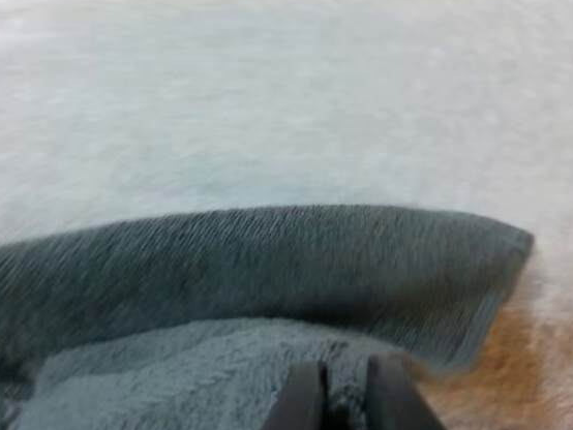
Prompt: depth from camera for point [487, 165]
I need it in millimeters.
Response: Depth: 332 mm.

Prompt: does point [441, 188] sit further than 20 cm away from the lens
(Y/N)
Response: Y.

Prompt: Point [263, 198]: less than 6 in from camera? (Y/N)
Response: N.

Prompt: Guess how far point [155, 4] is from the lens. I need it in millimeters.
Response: Roughly 423 mm from the viewpoint.

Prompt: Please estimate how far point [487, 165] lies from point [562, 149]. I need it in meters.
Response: approx 0.037 m

